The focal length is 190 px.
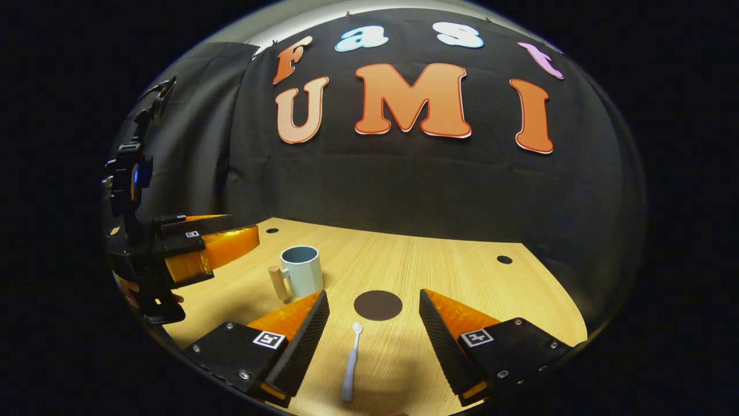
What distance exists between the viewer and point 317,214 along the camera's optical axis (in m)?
0.78

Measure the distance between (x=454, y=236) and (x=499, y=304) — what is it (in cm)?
35.8

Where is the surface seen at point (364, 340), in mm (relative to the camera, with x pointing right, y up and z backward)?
(-12, -204, -205)

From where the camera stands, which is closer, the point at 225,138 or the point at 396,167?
the point at 396,167

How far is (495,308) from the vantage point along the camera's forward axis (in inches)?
9.24

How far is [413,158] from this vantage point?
1.772 ft

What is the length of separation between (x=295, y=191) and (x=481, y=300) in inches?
32.20

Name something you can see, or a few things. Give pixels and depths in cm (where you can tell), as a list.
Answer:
- toothbrush (350, 361)
- coaster (377, 305): 28.1 cm

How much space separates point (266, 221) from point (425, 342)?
768 mm

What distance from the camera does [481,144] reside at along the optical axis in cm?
43.1

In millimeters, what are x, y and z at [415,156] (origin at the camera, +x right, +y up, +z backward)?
(133, 201, -535)

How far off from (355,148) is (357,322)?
22.75 inches

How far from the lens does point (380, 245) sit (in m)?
0.52

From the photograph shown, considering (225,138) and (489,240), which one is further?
(225,138)

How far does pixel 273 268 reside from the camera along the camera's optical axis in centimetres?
24.2

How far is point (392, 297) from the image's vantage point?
0.992 feet

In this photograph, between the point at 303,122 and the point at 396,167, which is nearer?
the point at 396,167

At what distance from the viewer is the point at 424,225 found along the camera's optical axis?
61.2 cm
